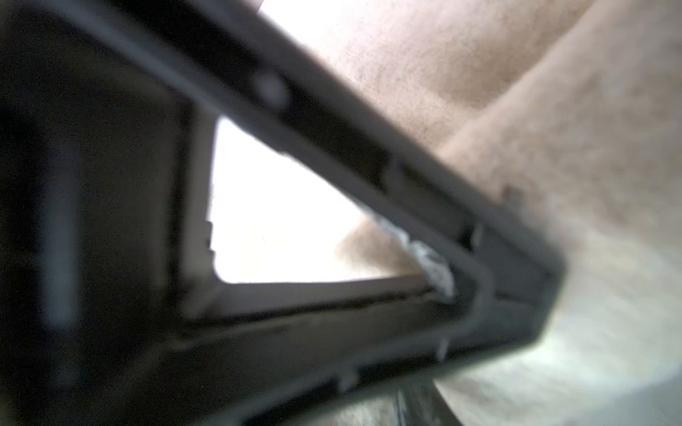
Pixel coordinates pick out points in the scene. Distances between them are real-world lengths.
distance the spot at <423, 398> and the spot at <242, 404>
5.1 centimeters.
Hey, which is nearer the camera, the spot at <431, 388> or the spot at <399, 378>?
The spot at <399, 378>.
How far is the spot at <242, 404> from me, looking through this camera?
3.3 centimeters.
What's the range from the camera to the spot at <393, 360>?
4.0 centimeters.
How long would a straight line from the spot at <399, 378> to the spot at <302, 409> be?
1.6 centimeters.
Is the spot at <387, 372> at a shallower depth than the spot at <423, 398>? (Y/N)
Y.
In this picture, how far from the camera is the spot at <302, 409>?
3.7 centimeters.
